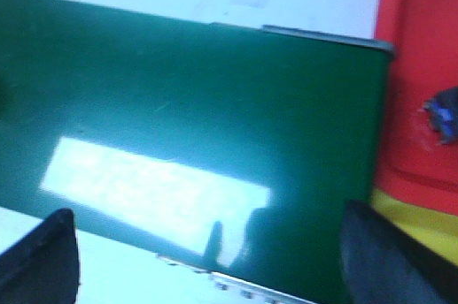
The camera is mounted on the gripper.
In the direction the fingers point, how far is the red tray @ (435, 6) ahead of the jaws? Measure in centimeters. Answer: approx. 23.7 centimeters
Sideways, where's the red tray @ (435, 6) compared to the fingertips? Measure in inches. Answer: right: 6.5 inches
